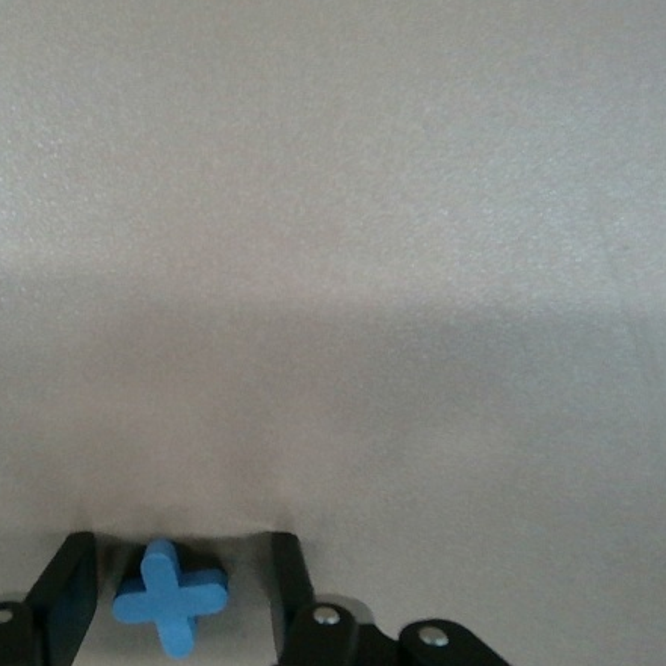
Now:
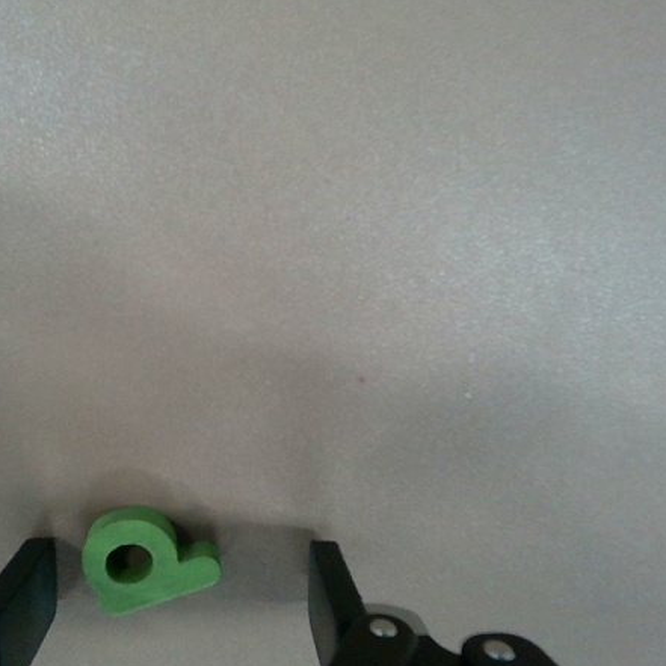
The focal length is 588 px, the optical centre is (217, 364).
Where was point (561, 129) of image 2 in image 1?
[354, 383]
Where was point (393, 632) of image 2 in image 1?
on the gripper
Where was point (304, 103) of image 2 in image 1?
[114, 428]
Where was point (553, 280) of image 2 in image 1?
[391, 510]
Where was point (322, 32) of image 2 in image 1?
[111, 367]
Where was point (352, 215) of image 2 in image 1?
[187, 506]
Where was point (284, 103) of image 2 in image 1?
[97, 433]
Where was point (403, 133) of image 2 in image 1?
[210, 427]
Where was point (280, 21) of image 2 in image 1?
[72, 369]
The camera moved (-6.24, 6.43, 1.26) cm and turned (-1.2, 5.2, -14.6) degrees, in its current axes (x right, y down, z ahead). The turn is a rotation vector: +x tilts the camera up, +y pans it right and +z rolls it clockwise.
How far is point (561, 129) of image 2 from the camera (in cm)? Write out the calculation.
Match in image 1: (354, 383)
Lens distortion: small
Without the rotation = (354, 383) rotated by (1.2, -5.2, 14.6) degrees = (292, 397)
Parallax in x = 292 - 561 = -269 px
Pixels from centre = 292 - 217 = 75 px
Depth = (focal length * move right - pixels from centre * move ahead) / parallax = (588 * (-6.24) - 75 * 1.26) / (-269) = (-3669.12 - 94.5) / (-269) = -3763.62 / (-269) = 14.0 cm
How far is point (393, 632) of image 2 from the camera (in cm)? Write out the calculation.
Match in image 1: it moves with the camera, so can't triangulate
Depth by eye ~ 10.9 cm
